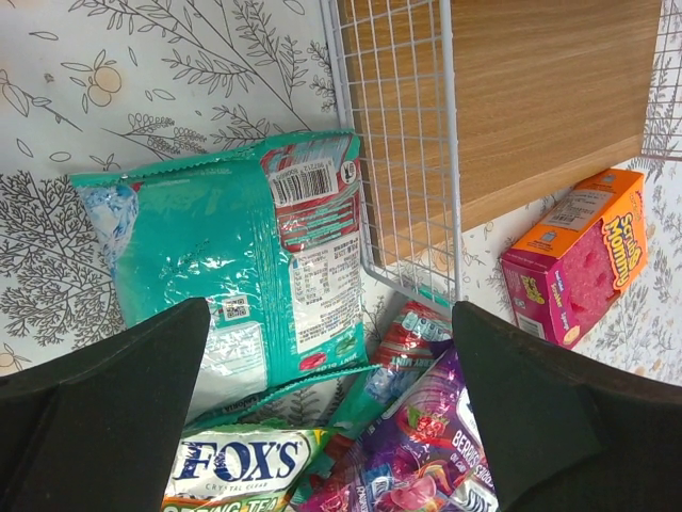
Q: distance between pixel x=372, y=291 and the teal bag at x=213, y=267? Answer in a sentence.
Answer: The 3D distance between pixel x=372, y=291 and the teal bag at x=213, y=267 comes to 12.1 centimeters.
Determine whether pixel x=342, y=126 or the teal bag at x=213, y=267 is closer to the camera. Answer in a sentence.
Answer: Checking pixel x=342, y=126 against the teal bag at x=213, y=267, the one with less depth is the teal bag at x=213, y=267.
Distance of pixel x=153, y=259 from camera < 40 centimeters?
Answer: Yep.
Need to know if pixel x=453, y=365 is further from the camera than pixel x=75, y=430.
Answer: Yep.
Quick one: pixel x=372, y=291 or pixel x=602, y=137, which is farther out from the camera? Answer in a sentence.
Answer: Between pixel x=602, y=137 and pixel x=372, y=291, the more distant from the lens is pixel x=602, y=137.
